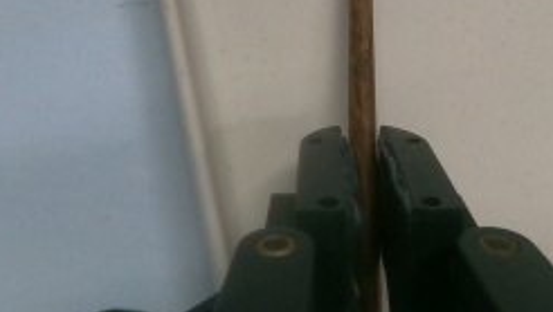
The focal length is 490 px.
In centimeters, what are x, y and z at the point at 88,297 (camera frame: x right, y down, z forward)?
(-3.7, 2.8, 10.1)

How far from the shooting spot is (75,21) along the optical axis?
0.374 feet

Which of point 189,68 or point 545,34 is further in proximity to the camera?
point 545,34

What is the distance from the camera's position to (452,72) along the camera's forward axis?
13.2 centimetres

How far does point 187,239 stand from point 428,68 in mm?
77

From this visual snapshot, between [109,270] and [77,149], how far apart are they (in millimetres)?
27

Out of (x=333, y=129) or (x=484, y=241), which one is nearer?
(x=484, y=241)

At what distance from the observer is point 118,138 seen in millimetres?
110

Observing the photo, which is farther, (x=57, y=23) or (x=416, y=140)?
(x=57, y=23)

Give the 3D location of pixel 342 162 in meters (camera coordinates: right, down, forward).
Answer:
(0.012, 0.001, 0.086)

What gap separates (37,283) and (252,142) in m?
0.052

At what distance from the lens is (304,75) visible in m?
0.122

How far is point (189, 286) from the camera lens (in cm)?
10.5

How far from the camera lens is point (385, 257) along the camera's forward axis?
8.5cm

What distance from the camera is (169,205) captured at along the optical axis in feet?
0.356

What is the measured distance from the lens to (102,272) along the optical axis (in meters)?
0.102

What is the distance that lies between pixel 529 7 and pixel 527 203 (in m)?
0.063

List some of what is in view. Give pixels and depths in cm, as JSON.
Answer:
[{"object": "thin brown wooden chopstick", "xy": [358, 39], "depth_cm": 12.5}]
